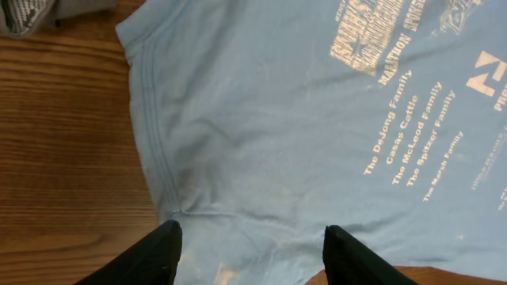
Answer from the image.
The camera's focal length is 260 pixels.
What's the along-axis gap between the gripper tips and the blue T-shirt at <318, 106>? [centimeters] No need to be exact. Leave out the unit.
16
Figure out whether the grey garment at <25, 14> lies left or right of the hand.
left
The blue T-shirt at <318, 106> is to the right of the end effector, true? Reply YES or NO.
YES.
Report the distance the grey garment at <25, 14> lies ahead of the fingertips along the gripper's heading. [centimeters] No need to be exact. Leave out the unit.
7
